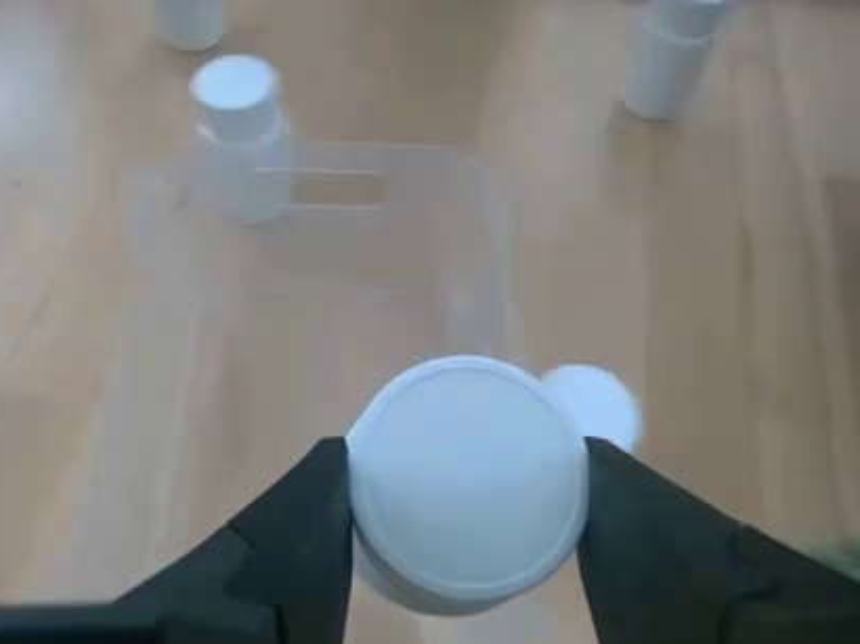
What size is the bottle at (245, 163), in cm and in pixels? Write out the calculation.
Physical size ≈ 7.5 cm
Edge pixels: (235, 54), (251, 223)
Size in the image = √((251 - 235)² + (223 - 54)²) = 170 px
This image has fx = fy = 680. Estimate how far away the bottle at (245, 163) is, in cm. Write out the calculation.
Distance from the camera = focal length · physical size / size in the image = 680 · 7.5 / 170 = 30.0 cm
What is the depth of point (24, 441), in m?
0.281
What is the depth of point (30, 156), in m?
0.363
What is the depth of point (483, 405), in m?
0.099
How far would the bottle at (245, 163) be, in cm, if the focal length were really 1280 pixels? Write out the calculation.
Distance from the camera = focal length · physical size / size in the image = 1280 · 7.5 / 170 = 56.5 cm
